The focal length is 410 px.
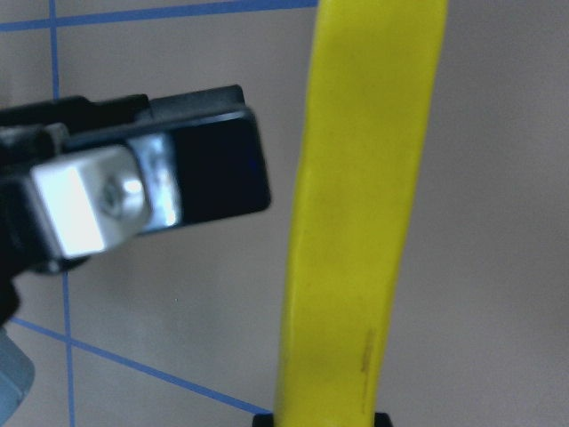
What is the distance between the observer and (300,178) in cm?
11.5

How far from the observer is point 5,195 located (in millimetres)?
82

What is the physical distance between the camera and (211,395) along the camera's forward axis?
45.9 cm

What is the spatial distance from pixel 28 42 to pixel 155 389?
448 mm

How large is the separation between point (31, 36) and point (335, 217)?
54.0 cm

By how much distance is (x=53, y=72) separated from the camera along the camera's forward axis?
1.593 feet

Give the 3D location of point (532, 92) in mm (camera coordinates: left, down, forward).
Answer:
(-174, -84, 286)

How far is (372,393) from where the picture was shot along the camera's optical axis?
0.407 feet

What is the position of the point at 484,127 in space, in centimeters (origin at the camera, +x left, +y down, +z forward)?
(-14.8, -6.2, 30.3)

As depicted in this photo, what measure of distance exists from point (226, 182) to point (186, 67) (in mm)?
349

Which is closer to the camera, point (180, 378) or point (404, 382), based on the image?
point (404, 382)

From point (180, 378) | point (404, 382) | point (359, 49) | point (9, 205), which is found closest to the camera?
point (9, 205)

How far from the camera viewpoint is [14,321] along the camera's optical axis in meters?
0.599

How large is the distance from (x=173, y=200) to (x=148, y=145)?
14mm

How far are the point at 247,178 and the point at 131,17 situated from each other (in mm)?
411

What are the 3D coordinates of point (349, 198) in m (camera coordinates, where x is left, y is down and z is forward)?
(-0.018, -0.004, 0.111)

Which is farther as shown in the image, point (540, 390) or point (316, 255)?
point (540, 390)

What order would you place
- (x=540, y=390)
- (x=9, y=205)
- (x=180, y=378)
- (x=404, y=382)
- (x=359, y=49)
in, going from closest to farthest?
(x=9, y=205)
(x=359, y=49)
(x=540, y=390)
(x=404, y=382)
(x=180, y=378)

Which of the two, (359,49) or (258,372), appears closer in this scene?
(359,49)

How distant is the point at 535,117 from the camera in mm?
288

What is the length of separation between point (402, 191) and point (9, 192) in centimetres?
9.3

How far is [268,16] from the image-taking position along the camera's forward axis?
1.182 feet

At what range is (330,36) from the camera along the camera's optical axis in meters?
0.105
